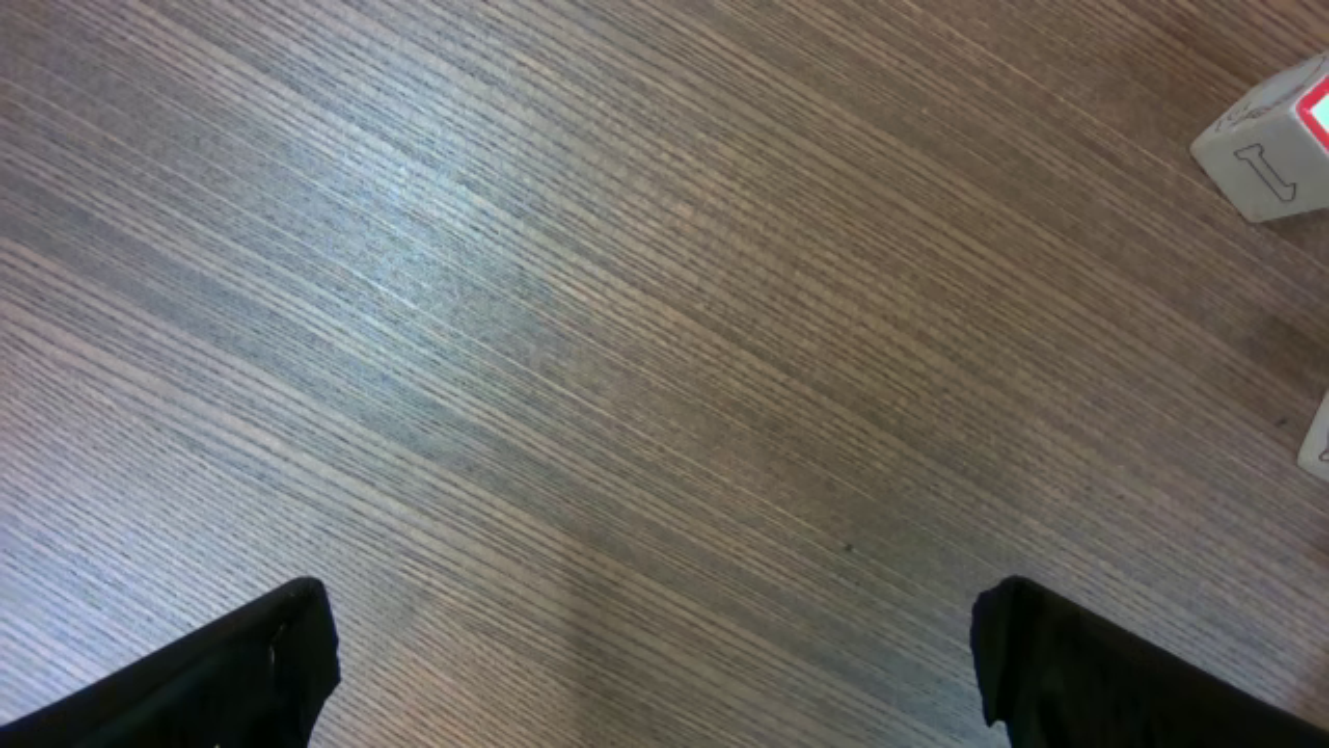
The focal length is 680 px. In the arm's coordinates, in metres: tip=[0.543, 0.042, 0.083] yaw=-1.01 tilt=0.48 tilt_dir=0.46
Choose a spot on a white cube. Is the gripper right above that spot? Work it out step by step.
White cube: pixel (1261, 152)
Spot straight below the gripper: (646, 502)
Offset right in the picture: about 0.161 m
Offset up in the picture: about 0.096 m
Picture right, in the arm's axes = (cos(yaw), sin(yaw)) = (cos(-1.01), sin(-1.01)) = (0.532, -0.847)
Picture up, in the arm's axes = (-sin(yaw), cos(yaw)) = (0.847, 0.532)
Move = offset right * picture right + offset up * picture up = 0.161 * (0.532, -0.847) + 0.096 * (0.847, 0.532) = (0.167, -0.085) m
New position = tip + move = (0.543, 0.042) + (0.167, -0.085) = (0.710, -0.043) m
Length of the move = sqrt(0.167^2 + (-0.085)^2) = 0.187 m
Lined up (within 0.02 m)? 0.187 >= 0.02, so no
